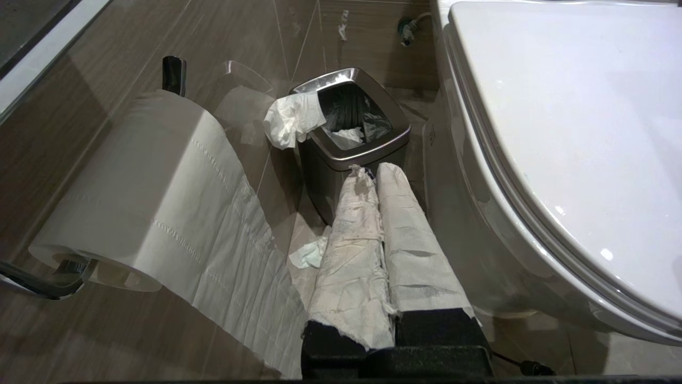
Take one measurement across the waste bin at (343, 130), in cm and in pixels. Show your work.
Real size ≈ 21.6 cm
Endpoints: (301, 164), (388, 94)
Size in the image = √((388 - 301)² + (164 - 94)²) = 112 px
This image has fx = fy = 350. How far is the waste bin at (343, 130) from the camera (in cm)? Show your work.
Depth = focal length × real size / size in the image = 350 × 21.6 / 112 = 67.5 cm
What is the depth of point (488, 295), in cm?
64.8
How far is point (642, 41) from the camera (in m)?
0.478
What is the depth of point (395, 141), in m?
0.600
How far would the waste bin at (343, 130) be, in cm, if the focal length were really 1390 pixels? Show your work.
Depth = focal length × real size / size in the image = 1390 × 21.6 / 112 = 268.1 cm
